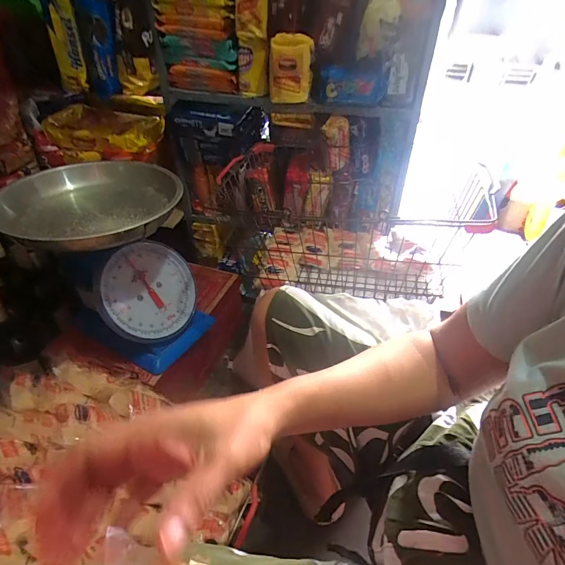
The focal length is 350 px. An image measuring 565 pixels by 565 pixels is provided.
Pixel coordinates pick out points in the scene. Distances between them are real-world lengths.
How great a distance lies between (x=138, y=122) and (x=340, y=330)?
0.78m

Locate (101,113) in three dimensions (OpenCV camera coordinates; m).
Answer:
(-0.442, -0.414, 0.895)

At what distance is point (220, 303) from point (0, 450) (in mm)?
527

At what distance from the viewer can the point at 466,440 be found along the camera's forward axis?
13.57 inches

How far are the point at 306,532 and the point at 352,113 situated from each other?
88.6 cm

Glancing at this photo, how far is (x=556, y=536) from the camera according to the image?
167 millimetres

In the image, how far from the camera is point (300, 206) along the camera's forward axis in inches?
37.00

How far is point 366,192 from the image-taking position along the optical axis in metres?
0.89

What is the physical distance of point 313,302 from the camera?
0.50 m

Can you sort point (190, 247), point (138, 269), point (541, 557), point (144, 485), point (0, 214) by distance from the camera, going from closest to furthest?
point (541, 557) < point (144, 485) < point (0, 214) < point (138, 269) < point (190, 247)

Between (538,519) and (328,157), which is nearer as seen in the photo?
(538,519)

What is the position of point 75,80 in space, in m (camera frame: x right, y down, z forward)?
(-0.421, -0.411, 0.746)

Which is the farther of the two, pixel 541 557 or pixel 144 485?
pixel 144 485

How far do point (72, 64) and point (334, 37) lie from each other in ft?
1.69

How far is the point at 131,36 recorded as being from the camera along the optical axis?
0.70 meters

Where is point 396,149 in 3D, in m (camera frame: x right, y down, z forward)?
(0.261, -0.302, 0.816)

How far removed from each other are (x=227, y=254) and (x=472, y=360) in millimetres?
866

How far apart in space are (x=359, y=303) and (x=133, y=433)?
0.51m

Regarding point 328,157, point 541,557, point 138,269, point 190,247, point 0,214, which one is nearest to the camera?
point 541,557

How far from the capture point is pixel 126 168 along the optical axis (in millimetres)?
750

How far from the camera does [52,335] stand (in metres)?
0.89

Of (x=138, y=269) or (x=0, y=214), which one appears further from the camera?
(x=138, y=269)

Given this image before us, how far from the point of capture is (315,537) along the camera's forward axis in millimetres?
705
